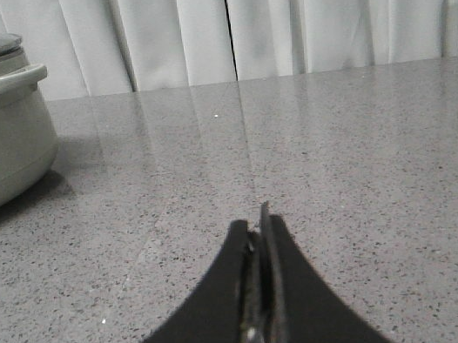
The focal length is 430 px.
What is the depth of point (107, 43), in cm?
76.9
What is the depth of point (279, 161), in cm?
42.5
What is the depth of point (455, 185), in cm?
33.8
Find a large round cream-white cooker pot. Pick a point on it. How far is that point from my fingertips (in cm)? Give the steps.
Where the fingertips would meet: at (260, 251), depth ≈ 11.7 cm
Large round cream-white cooker pot: at (15, 138), depth ≈ 39.1 cm
Forward = object depth − fingertip depth = 39.1 − 11.7 = 27.4 cm
Right of the fingertips ≈ -21.5 cm
Down from the fingertips ≈ -2.7 cm
Total distance = √(forward² + right² + down²) = √(27.4² + (-21.5)² + (-2.7)²) = 34.9 cm
